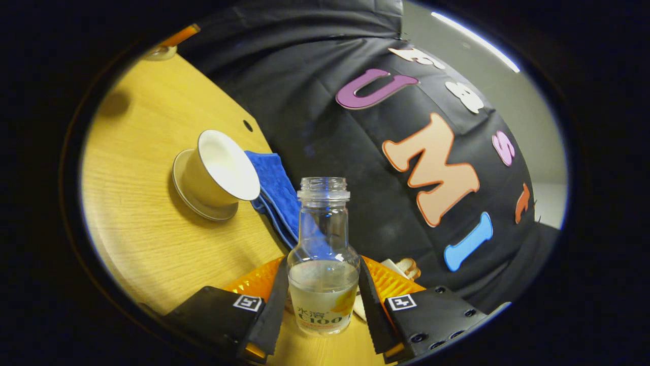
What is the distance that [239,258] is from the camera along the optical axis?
154 millimetres

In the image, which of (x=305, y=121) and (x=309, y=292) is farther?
(x=305, y=121)

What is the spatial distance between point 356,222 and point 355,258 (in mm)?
383

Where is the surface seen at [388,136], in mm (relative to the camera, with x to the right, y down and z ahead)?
(218, -231, 464)

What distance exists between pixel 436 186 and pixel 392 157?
0.203 meters

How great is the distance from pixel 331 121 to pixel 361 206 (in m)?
0.366

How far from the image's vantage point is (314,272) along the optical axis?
0.100 m

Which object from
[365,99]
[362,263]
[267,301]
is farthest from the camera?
[365,99]

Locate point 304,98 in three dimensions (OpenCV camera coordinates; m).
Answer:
(-0.084, -0.449, 0.499)

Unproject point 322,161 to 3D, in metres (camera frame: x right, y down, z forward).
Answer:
(-0.011, -0.132, 0.522)

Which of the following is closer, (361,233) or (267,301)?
(267,301)

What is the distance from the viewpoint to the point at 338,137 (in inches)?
20.15

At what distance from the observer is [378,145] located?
479 mm

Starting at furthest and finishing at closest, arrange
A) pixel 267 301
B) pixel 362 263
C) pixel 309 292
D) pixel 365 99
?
pixel 365 99
pixel 362 263
pixel 309 292
pixel 267 301

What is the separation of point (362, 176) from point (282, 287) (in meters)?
0.453

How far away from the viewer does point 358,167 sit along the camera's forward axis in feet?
1.624

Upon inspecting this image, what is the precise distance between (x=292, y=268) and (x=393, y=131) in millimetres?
542

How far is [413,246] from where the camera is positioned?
442 millimetres

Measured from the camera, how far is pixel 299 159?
0.543 meters

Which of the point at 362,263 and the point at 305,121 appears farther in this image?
the point at 305,121

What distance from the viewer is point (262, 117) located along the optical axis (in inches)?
21.33

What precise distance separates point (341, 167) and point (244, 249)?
1.369 feet

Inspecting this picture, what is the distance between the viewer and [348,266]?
0.349ft
